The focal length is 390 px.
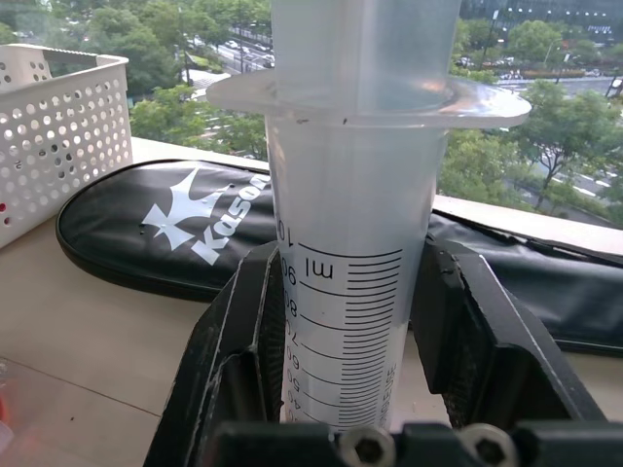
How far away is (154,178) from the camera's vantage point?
395 mm

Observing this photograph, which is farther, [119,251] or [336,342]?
[119,251]

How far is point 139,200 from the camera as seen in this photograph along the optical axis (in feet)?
1.182

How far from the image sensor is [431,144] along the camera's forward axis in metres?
0.071

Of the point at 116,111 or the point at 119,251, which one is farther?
the point at 116,111

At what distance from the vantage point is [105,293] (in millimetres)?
303

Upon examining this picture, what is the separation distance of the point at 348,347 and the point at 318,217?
3.5cm

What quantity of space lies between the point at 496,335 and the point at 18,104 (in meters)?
0.389

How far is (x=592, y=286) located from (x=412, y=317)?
26.9 centimetres

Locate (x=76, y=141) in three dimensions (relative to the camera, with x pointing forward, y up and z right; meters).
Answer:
(0.376, 0.091, -0.226)

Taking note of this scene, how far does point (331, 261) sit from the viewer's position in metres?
0.079

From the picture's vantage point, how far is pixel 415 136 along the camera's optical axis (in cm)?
6.8

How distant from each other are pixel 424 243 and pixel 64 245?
32.8 centimetres

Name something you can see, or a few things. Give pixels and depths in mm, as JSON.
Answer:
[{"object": "syringe", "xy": [350, 195], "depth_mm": 71}]

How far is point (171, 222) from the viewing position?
0.334 metres

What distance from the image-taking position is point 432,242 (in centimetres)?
8.6

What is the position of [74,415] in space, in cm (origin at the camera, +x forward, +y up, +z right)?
(22.4, -10.7, -13.6)

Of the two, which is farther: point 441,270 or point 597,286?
point 597,286
